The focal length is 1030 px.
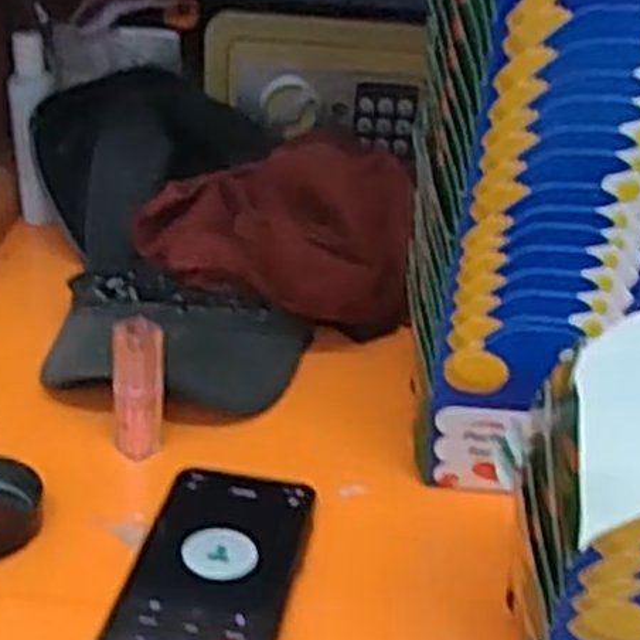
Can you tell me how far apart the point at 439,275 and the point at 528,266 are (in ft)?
0.148

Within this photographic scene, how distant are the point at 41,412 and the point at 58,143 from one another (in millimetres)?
237

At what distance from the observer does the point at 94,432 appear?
603mm

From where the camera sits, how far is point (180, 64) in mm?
856

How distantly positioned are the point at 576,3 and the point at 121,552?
1.064 feet

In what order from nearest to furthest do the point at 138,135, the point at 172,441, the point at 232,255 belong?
1. the point at 172,441
2. the point at 232,255
3. the point at 138,135

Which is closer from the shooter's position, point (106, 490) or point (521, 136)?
point (521, 136)

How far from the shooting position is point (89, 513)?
53.5 cm

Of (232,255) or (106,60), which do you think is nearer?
(232,255)

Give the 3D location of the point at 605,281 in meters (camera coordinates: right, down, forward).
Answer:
(0.137, -0.018, 0.506)

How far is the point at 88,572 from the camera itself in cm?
49.4

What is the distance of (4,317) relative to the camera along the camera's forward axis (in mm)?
722

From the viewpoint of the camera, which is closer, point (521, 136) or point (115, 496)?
point (521, 136)

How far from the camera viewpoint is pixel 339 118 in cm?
84.1

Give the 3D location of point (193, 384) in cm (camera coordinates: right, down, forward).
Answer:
(-8.0, 4.1, 64.7)

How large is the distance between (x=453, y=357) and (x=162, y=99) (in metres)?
0.364

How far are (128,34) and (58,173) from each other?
0.460ft

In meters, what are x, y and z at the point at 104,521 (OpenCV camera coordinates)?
(-0.113, 0.106, 0.529)

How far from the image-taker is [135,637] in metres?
0.450

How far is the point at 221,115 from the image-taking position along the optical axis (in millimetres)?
831

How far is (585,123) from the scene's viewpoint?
45.9 centimetres

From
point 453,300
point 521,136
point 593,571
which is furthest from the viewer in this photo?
point 453,300

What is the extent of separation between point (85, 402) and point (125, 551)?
0.148 metres
